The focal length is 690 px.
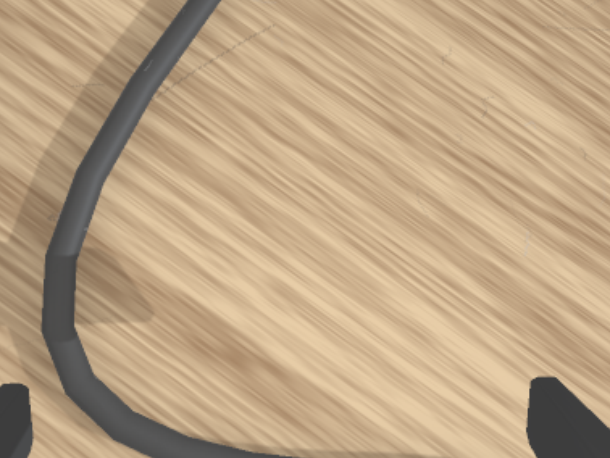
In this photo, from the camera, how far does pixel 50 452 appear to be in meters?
0.147

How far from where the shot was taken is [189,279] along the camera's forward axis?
0.161 meters

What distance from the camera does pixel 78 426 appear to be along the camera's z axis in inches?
5.87

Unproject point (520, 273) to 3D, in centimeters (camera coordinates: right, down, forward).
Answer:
(5.4, 1.1, 17.7)

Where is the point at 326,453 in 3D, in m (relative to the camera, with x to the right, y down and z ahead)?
(0.005, 0.050, 0.157)

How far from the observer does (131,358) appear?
0.154 meters

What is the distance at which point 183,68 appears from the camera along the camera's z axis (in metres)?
0.175

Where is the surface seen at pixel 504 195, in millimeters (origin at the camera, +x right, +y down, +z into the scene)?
(52, -9, 182)

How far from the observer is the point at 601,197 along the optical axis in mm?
187

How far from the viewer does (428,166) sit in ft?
0.591

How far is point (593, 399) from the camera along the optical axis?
0.172 m

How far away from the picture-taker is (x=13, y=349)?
15.0 centimetres
